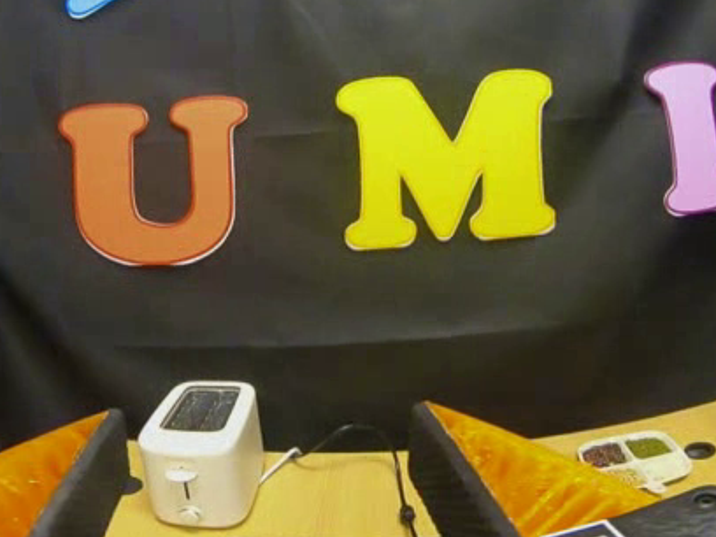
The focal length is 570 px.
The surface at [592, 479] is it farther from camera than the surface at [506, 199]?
No
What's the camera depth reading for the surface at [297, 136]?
Roughly 823 mm from the viewpoint.
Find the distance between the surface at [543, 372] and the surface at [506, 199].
I get 340 mm.
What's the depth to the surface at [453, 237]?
Somewhere near 874 mm.
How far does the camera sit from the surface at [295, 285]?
Its depth is about 872 mm.
